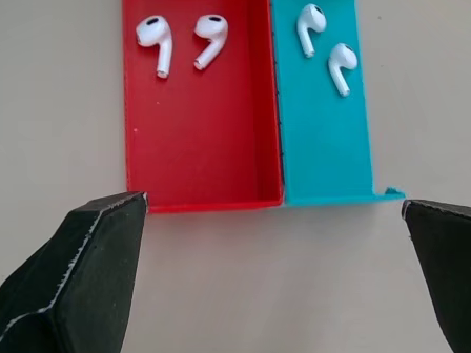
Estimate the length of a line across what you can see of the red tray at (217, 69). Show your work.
Physical span ≈ 7.9 cm
Endpoints: (124, 72), (273, 68)
Apparent span = sqrt((273 - 124)^2 + (72 - 68)^2) = 149 px
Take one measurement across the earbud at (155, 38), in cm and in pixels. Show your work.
Physical span ≈ 2.5 cm
Endpoints: (145, 19), (169, 61)
Apparent span = sqrt((169 - 145)^2 + (61 - 19)^2) = 48 px
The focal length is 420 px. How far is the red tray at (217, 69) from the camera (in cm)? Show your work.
Distance = focal length * physical span / apparent span = 420 * 7.9 / 149 = 22.3 cm
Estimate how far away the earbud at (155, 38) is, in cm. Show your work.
Distance = focal length * physical span / apparent span = 420 * 2.5 / 48 = 21.9 cm
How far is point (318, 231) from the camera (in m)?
0.241
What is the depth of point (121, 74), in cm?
22.3
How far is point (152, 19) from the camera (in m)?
0.218
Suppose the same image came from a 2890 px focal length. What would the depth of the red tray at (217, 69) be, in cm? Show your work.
Distance = focal length * physical span / apparent span = 2890 * 7.9 / 149 = 153.2 cm
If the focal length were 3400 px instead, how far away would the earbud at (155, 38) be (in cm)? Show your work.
Distance = focal length * physical span / apparent span = 3400 * 2.5 / 48 = 177.1 cm
